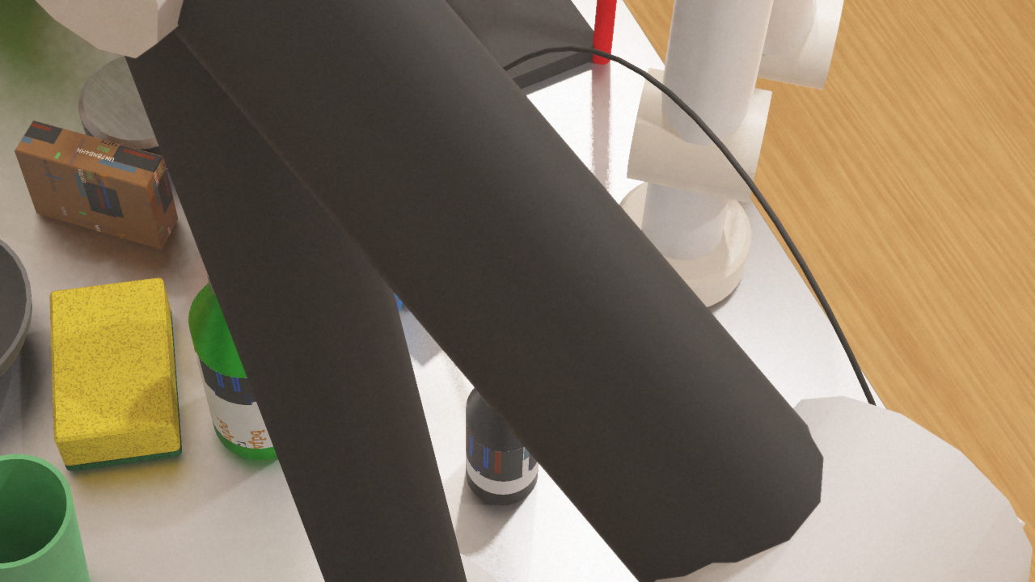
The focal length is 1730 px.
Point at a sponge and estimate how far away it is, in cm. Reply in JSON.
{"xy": [114, 374], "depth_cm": 105.3}
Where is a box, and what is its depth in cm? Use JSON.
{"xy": [97, 184], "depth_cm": 111.0}
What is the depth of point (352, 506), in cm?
71.4
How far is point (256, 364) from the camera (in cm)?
64.8
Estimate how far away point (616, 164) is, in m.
1.201
